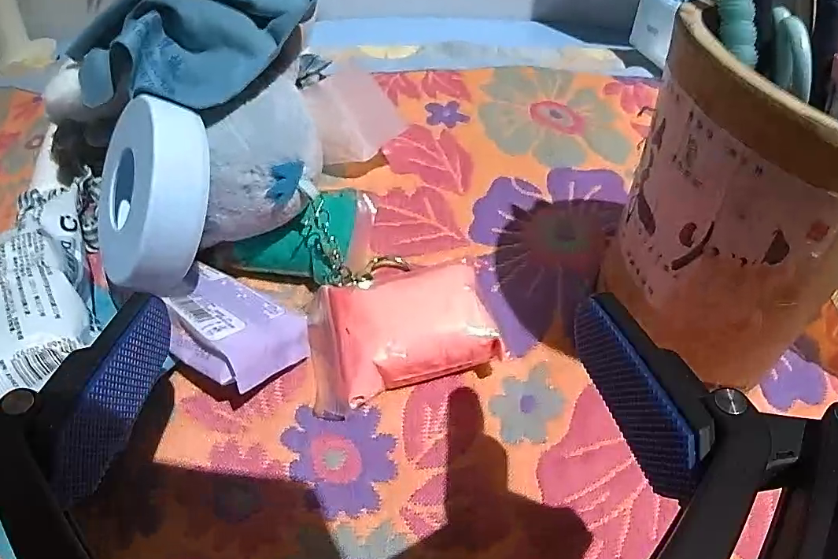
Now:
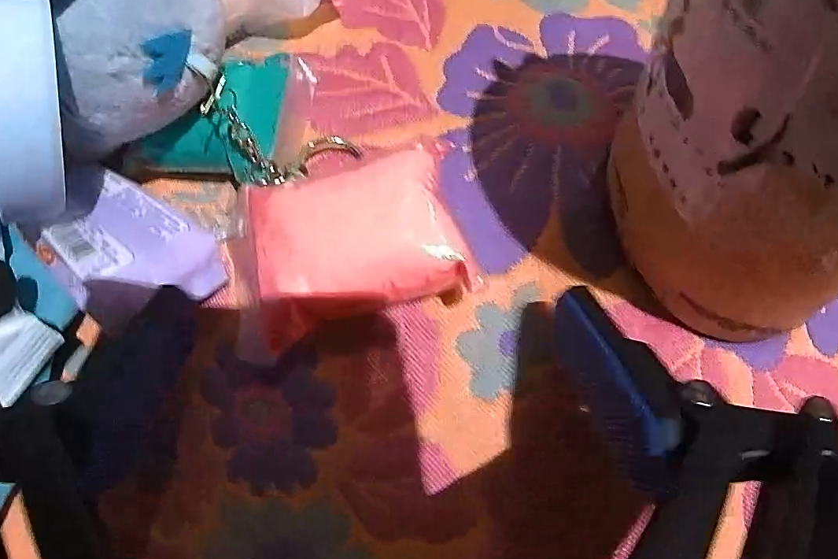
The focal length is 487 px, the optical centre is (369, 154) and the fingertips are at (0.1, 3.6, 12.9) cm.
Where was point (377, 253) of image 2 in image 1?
[437, 331]
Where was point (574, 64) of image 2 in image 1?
[573, 208]
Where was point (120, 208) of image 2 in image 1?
[224, 290]
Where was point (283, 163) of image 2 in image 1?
[355, 271]
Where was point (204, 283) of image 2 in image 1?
[295, 353]
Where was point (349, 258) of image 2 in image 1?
[417, 334]
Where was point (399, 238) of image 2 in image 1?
[453, 321]
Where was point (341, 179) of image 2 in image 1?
[406, 281]
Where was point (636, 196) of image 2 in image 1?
[620, 294]
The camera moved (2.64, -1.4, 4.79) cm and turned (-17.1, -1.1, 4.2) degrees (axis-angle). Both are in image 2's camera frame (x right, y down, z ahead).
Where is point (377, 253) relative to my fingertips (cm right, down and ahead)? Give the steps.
In image 1: (437, 331)
Lens distortion: too large to triangulate
Estimated depth ≈ 11.7 cm
Right of the camera = (x - centre x) · depth / focal length = (377 - 369) · 11.7 / 487 = 0.2 cm
Down from the camera = (y - centre y) · depth / focal length = (253 - 154) · 11.7 / 487 = 2.4 cm
Offset = (right, down, depth) - fingertips = (0.2, 2.4, 11.7) - (0.1, 3.6, 12.9) = (0.1, -1.2, -1.2) cm
Is that point where the fingertips would close? maybe
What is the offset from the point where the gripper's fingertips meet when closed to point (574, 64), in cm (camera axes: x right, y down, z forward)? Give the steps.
In image 1: (573, 208)
Lens distortion: too large to triangulate
Estimated depth ≈ 17.5 cm
Right of the camera ≈ 7.9 cm
Down from the camera ≈ -3.5 cm
Offset = (right, down, depth) - fingertips = (7.9, -3.5, 17.5) - (0.1, 3.6, 12.9) = (7.8, -7.1, 4.6) cm
Is that point where the fingertips would close? no
